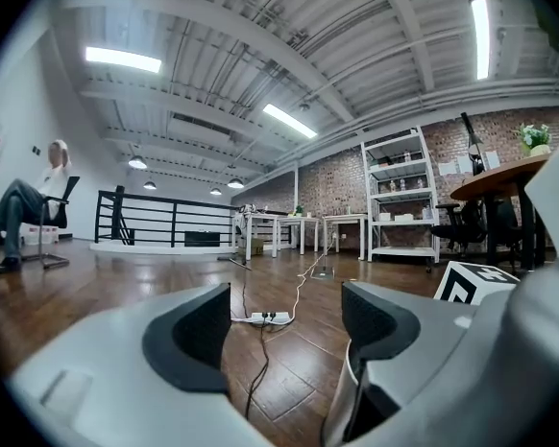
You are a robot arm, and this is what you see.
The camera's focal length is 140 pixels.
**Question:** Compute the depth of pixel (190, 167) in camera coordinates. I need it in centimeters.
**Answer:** 495.5 centimeters.

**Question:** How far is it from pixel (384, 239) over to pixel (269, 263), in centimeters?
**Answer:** 206.9 centimeters.

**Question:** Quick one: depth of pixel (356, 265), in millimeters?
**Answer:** 1797 millimeters.

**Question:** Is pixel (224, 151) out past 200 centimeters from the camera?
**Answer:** Yes.

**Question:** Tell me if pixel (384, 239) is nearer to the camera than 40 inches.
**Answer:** No.

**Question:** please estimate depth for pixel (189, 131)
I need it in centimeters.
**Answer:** 254.2 centimeters.

